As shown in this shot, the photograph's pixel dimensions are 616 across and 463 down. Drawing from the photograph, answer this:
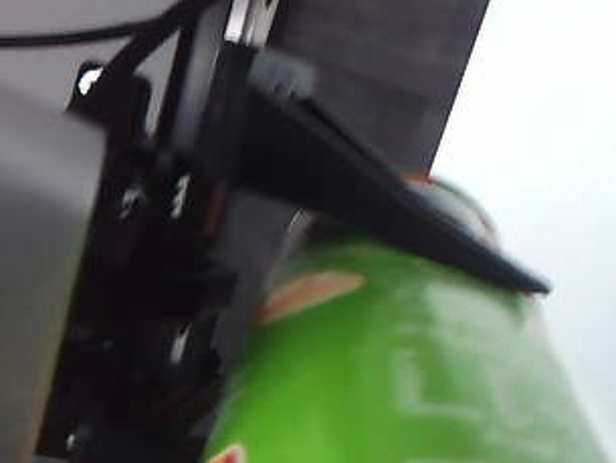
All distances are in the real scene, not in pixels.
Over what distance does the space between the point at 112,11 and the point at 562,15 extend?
2417 mm

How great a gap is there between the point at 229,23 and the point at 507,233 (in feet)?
1.021

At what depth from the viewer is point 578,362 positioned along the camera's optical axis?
40.4 cm

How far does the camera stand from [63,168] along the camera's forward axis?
0.141 metres

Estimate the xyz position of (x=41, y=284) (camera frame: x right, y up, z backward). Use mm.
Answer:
(-38, -8, -141)

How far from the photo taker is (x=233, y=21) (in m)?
0.211

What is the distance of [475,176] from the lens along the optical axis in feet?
1.785

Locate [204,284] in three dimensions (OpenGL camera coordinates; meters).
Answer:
(-0.024, -0.013, -0.222)

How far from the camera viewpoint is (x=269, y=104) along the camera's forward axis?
0.648 ft

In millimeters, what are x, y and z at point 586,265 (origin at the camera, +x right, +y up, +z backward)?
(130, -15, -418)

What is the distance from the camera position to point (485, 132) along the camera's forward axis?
546 millimetres

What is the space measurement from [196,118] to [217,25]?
0.022 m

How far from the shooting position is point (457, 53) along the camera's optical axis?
1932 mm

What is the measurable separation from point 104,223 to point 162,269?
2.0cm

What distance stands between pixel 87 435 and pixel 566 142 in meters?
0.320

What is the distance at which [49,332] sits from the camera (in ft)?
0.471

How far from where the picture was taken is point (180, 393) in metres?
0.225

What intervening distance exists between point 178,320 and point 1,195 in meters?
0.091
